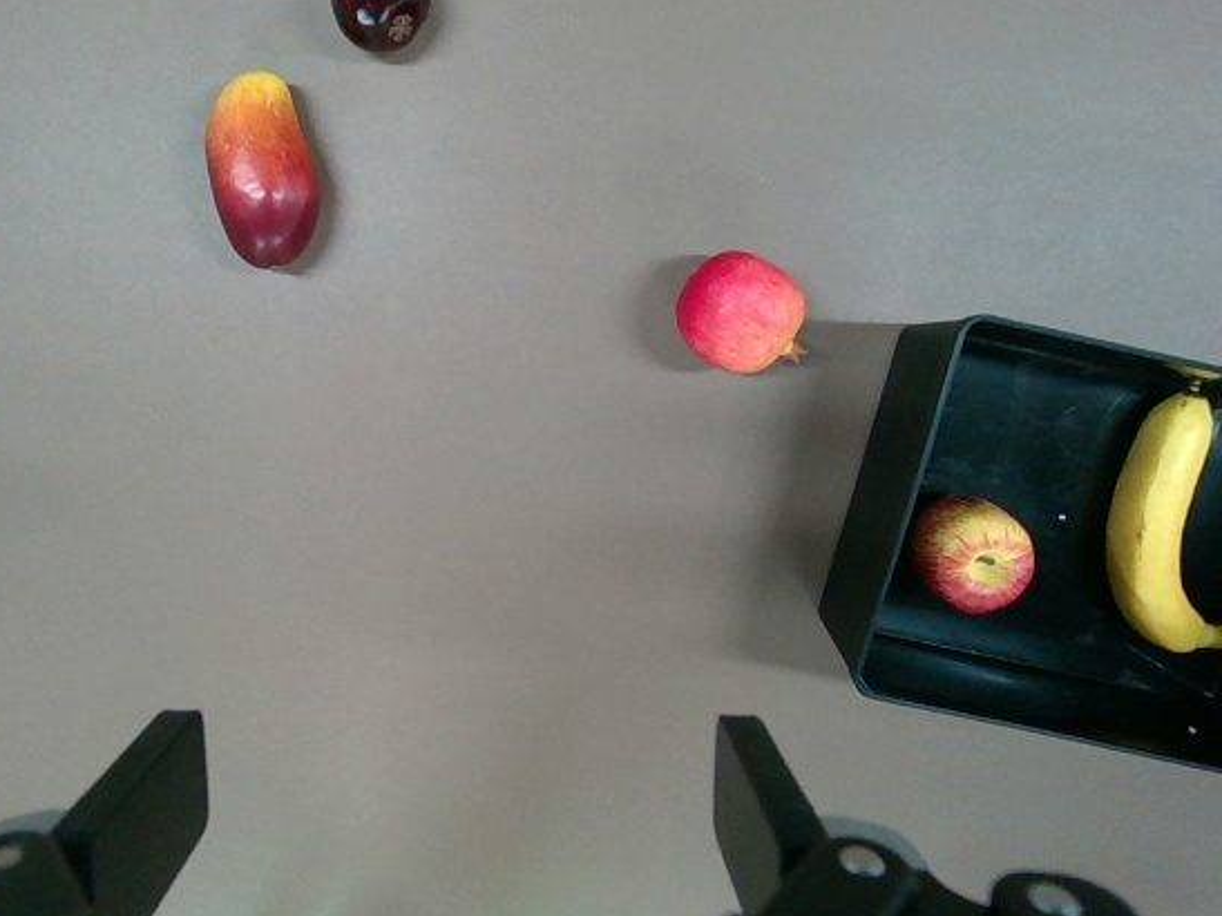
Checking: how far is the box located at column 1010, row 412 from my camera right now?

0.603 m.

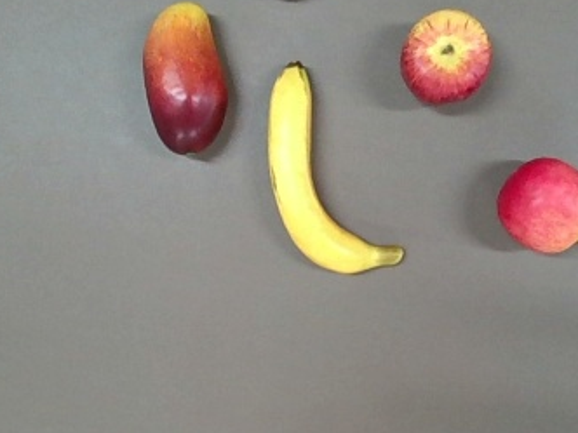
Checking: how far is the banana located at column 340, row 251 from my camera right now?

0.586 m.

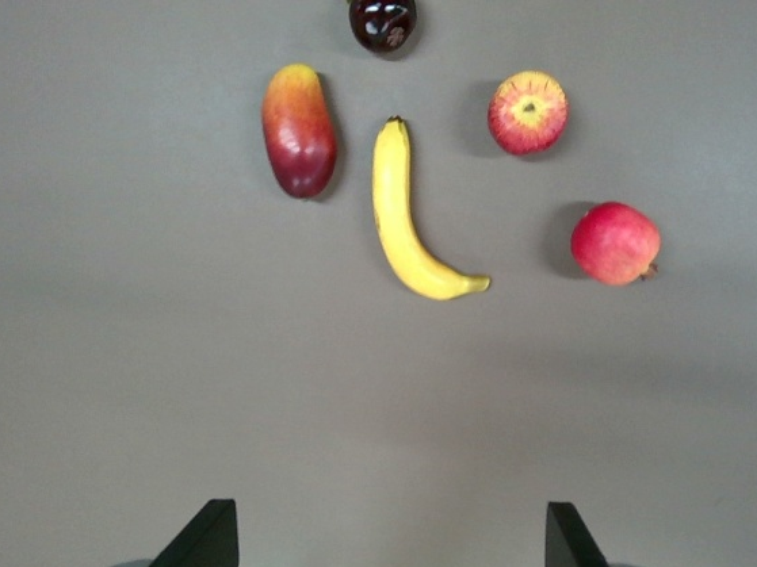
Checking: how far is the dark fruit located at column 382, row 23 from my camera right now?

0.459 m.

